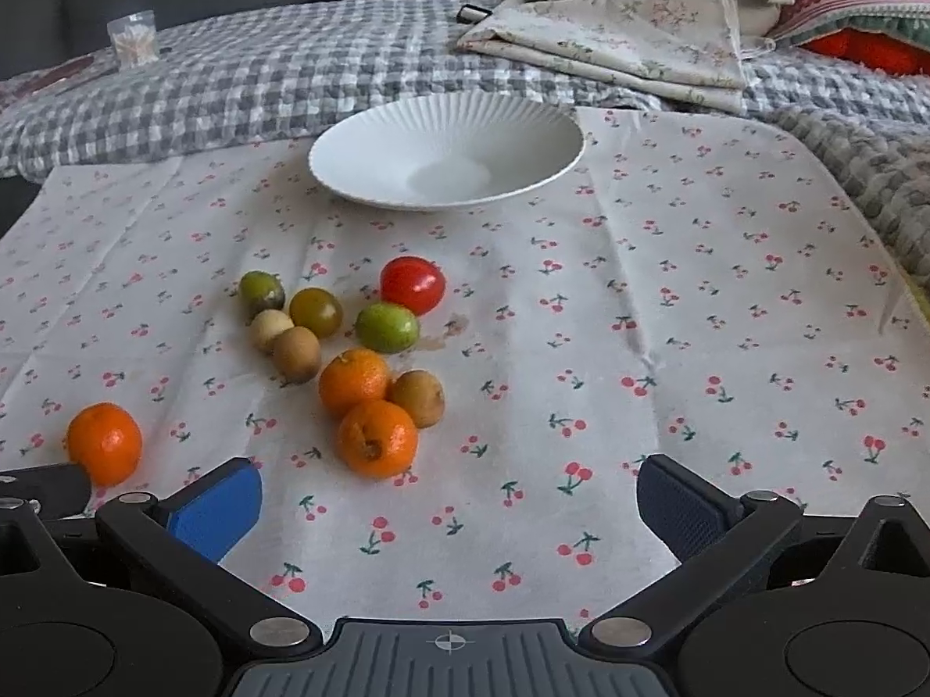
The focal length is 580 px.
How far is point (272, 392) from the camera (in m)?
0.300
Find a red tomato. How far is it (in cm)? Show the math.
Location: (413, 284)
Edges: (382, 270), (442, 296)
Apparent span = √((442 - 382)² + (296 - 270)²) = 65 px
Actual span ≈ 3.8 cm
Distance = focal length × actual span / apparent span = 580 × 3.8 / 65 = 33.9 cm
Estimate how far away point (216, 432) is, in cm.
28.1
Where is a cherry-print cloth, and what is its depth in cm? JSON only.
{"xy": [692, 298], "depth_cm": 33.5}
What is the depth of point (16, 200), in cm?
56.0
